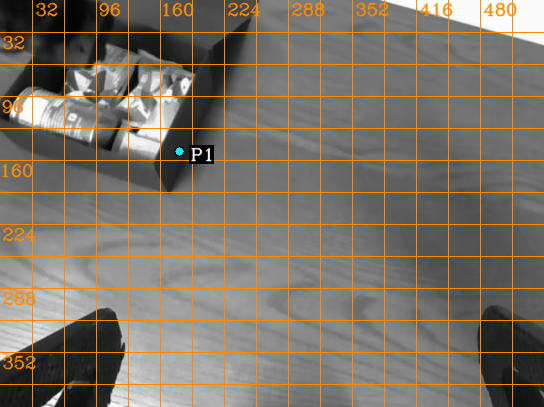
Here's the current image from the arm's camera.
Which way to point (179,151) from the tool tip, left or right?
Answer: Left.
